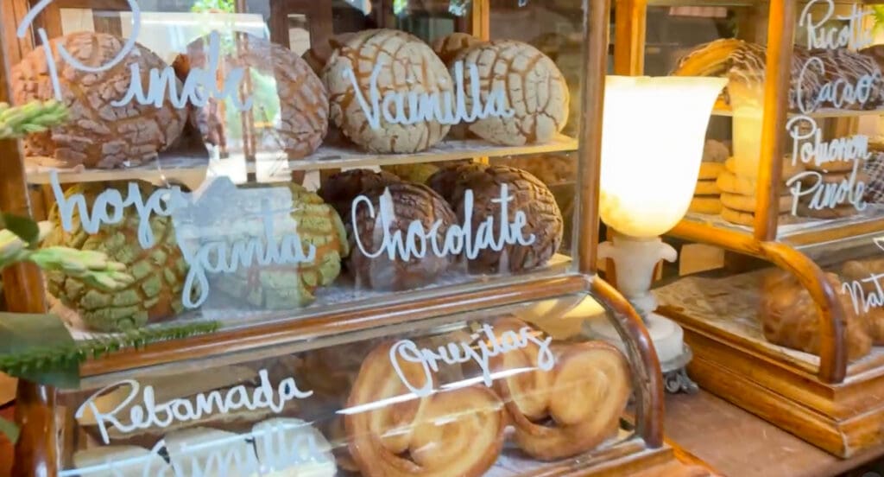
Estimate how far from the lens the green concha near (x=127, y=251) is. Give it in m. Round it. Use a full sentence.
From where the picture was taken, the green concha near (x=127, y=251) is about 0.85 metres away.
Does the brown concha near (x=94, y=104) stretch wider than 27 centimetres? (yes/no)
no
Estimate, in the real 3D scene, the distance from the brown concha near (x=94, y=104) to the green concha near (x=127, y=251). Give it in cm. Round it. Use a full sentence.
The green concha near (x=127, y=251) lies at a distance from the brown concha near (x=94, y=104) of about 11 centimetres.
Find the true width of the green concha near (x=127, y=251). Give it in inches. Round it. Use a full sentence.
The real width of the green concha near (x=127, y=251) is roughly 5 inches.
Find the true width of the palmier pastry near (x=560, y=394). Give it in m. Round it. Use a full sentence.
The real-world width of the palmier pastry near (x=560, y=394) is close to 0.12 metres.
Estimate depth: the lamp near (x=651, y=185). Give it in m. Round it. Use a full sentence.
Looking through the camera, the lamp near (x=651, y=185) is about 1.11 metres away.
